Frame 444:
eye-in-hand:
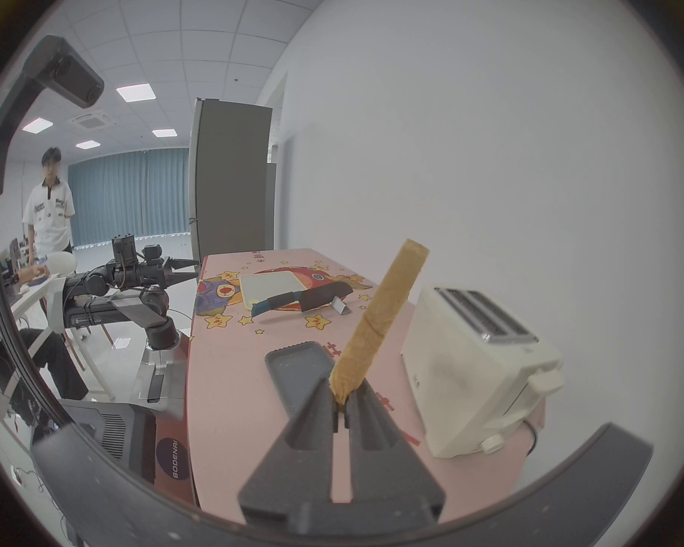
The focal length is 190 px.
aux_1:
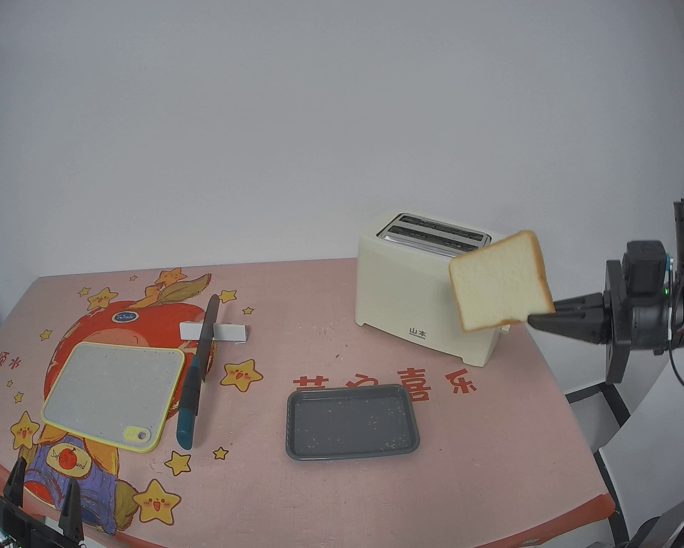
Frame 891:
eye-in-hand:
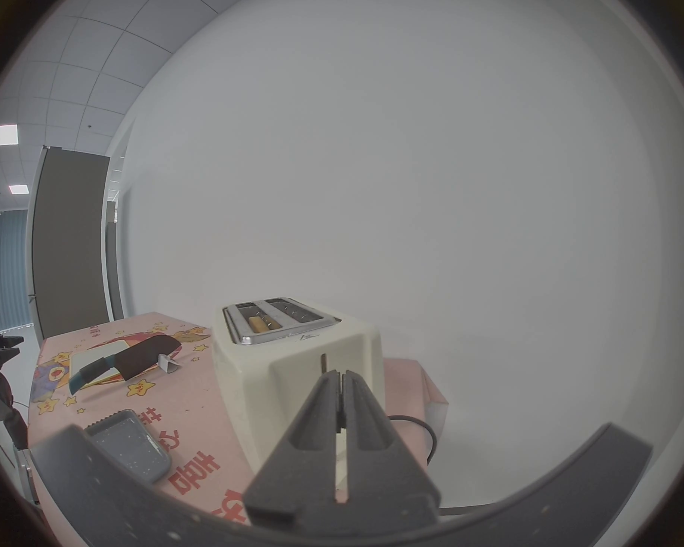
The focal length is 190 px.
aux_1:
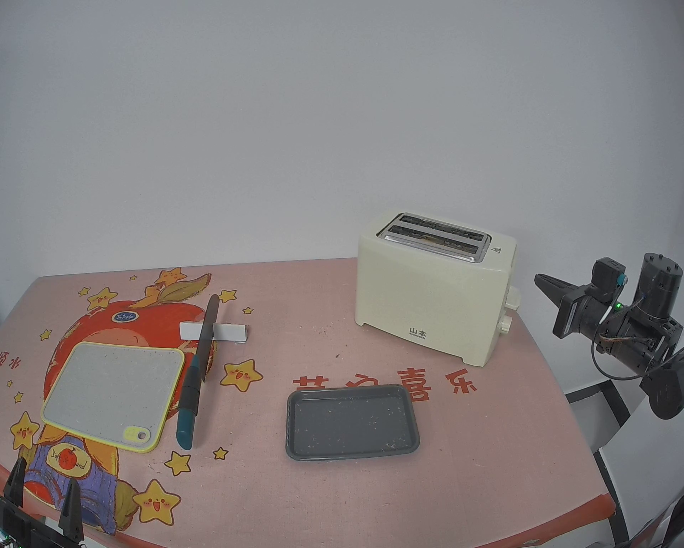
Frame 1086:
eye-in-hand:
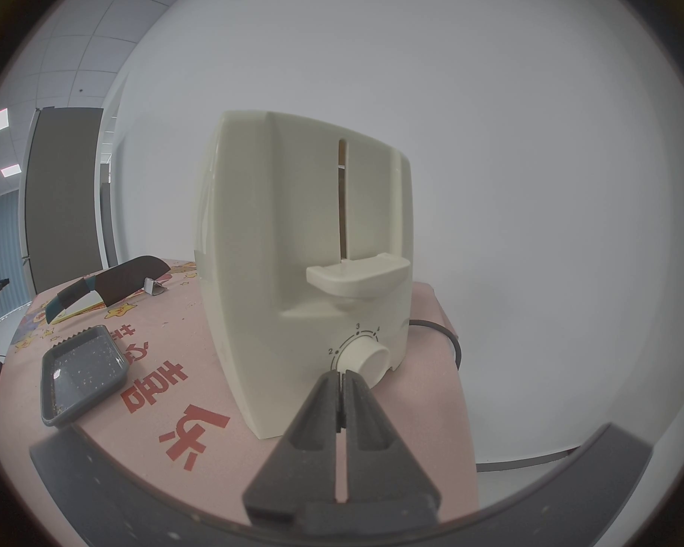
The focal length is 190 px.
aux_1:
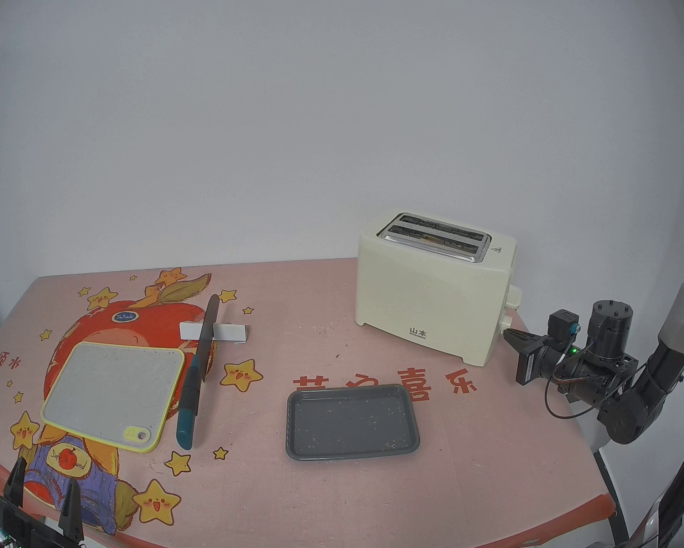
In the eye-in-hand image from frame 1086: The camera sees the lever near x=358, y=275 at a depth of 8 centimetres.
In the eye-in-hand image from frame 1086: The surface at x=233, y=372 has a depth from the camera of 7 centimetres.
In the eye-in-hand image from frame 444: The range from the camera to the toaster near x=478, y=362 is 16 centimetres.
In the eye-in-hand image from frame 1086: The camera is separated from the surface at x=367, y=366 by 9 centimetres.
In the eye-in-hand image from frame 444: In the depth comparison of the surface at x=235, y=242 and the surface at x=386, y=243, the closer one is the surface at x=386, y=243.
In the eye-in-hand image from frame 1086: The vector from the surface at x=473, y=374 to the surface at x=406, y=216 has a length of 46 centimetres.
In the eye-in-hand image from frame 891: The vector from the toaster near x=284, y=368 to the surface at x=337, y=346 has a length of 4 centimetres.
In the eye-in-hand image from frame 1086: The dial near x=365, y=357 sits 9 centimetres from the camera.
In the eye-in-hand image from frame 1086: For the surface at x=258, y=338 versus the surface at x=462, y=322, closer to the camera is the surface at x=258, y=338.
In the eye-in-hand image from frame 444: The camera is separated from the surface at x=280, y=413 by 23 centimetres.
